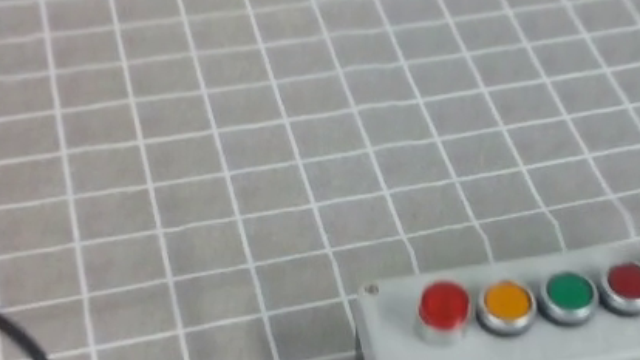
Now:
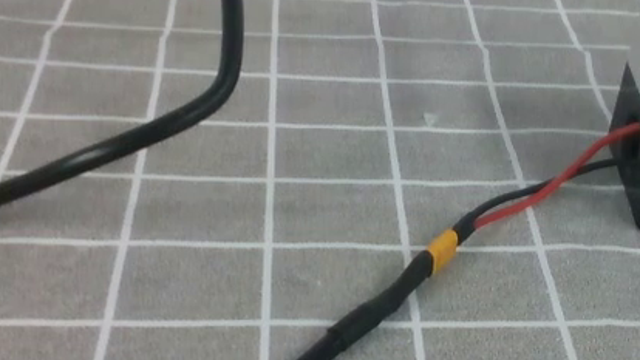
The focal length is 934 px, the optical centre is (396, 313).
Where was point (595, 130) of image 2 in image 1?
[346, 353]
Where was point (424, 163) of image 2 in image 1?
out of view
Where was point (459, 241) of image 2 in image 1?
out of view
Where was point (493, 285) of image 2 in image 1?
out of view
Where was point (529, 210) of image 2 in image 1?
out of view
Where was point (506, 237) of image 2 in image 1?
out of view
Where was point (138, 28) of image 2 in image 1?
out of view
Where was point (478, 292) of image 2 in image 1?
out of view
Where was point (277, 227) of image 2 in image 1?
out of view
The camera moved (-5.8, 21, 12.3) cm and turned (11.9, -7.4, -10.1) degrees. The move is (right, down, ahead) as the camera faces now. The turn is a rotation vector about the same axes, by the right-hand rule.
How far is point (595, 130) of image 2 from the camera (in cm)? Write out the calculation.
Match in image 1: (346, 353)
Lens distortion: small
With the camera's turn undone = (346, 353) rotated by (-11.9, 7.4, 10.1) degrees = (443, 552)
Disparity in y = 552 − 130 = 422 px
Pixels from centre = 552 − 313 = 239 px
Depth = (focal length × move down − pixels from centre × move ahead) ÷ disparity = (934 × 21 − 239 × 12.3) ÷ 422 = (19614 − 2939.7) ÷ 422 = 16674.3 ÷ 422 = 39.5 cm
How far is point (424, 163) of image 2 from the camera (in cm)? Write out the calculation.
Match in image 1: out of view, so can't triangulate
Depth by eye ≈ 37.1 cm
